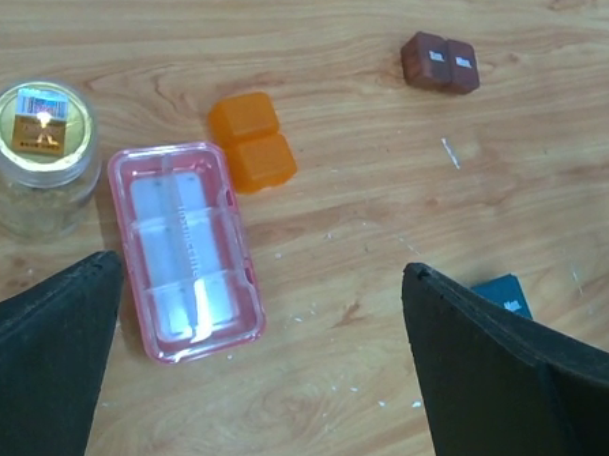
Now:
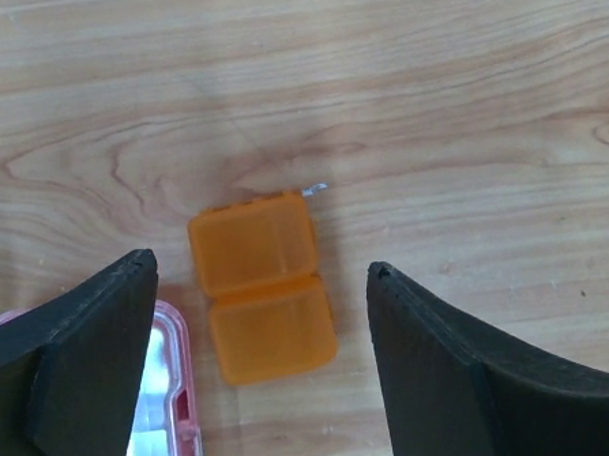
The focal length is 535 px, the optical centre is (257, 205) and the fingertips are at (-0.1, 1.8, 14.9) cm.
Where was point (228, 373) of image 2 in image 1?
[252, 175]
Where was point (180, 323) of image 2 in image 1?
[220, 151]
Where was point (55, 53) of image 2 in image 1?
[111, 25]
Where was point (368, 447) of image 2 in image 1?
[313, 231]
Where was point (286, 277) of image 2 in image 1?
[270, 127]
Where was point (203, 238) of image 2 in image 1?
[227, 108]
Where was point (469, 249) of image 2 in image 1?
[338, 131]
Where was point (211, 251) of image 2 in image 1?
[232, 114]
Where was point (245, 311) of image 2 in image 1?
[254, 144]
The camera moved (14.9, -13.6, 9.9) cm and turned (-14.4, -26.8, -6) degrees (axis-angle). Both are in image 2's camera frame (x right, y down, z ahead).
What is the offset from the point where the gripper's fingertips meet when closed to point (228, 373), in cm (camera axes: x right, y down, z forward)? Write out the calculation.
Match in image 1: (252, 175)
Lens distortion: small
Without the rotation = (252, 175) rotated by (14.4, 26.8, 6) degrees = (541, 35)
Shift in y = 35 - 373 = -338 px
Pixels from centre = 35 - 205 = -170 px
Depth = (focal length * move down - pixels from centre * move ahead) / shift = (535 * (-13.6) - (-170) * 9.9) / (-338) = (-7276 - (-1683)) / (-338) = -5593 / (-338) = 16.5 cm
Right of the camera = (x - centre x) * depth / focal length = (228 - 257) * 16.5 / 535 = -0.9 cm
Down from the camera = (y - centre y) * depth / focal length = (373 - 205) * 16.5 / 535 = 5.2 cm
From the fingertips = (right, down, depth) - fingertips = (-0.9, 5.2, 16.5) - (-0.1, 1.8, 14.9) = (-0.8, 3.4, 1.6) cm
Would the fingertips close on that exact spot? no
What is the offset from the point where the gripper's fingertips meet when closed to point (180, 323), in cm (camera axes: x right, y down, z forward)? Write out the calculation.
Match in image 1: (220, 151)
Lens distortion: small
Without the rotation = (220, 151) rotated by (14.4, 26.8, 6) degrees = (505, 5)
Shift in x = 505 - 180 = 325 px
Pixels from centre = 505 - 257 = 248 px
Depth = (focal length * move right - pixels from centre * move ahead) / shift = (535 * 14.9 - 248 * 9.9) / 325 = (7971.5 - 2455.2) / 325 = 5516.3 / 325 = 17.0 cm
Right of the camera = (x - centre x) * depth / focal length = (180 - 257) * 17.0 / 535 = -2.4 cm
Down from the camera = (y - centre y) * depth / focal length = (323 - 205) * 17.0 / 535 = 3.7 cm
From the fingertips = (right, down, depth) - fingertips = (-2.4, 3.7, 17.0) - (-0.1, 1.8, 14.9) = (-2.3, 1.9, 2.1) cm
Would the fingertips close on that exact spot? no
